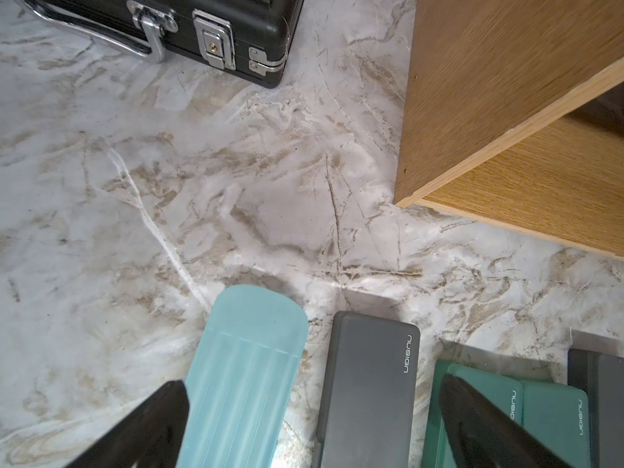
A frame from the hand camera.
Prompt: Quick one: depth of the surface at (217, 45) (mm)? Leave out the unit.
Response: 204

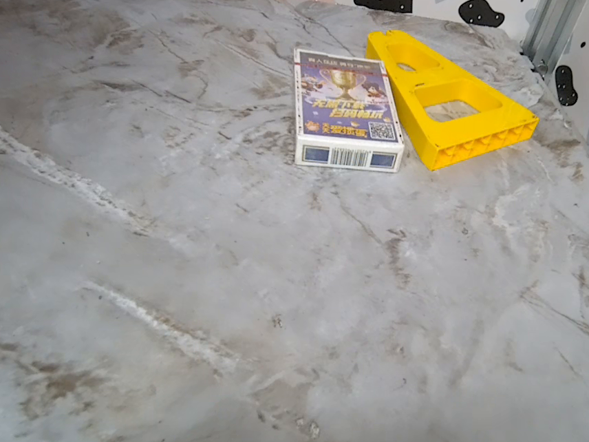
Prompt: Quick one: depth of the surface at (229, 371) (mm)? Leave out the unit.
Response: 183

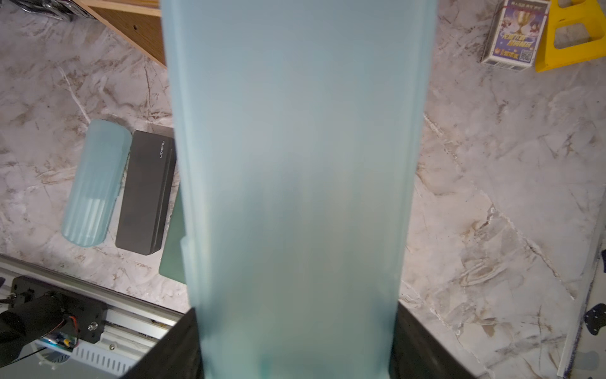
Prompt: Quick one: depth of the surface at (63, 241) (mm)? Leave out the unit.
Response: 419

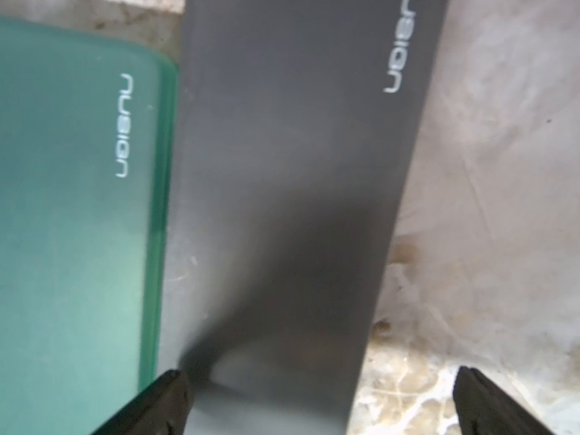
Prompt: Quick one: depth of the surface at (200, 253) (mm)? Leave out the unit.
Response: 89

